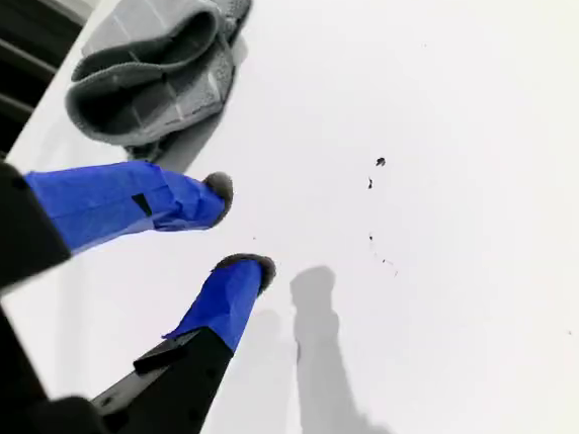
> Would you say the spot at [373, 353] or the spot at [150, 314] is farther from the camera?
The farther one is the spot at [150, 314].
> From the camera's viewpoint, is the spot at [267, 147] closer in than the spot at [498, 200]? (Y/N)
N
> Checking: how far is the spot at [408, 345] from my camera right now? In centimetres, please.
Its depth is about 13 centimetres.
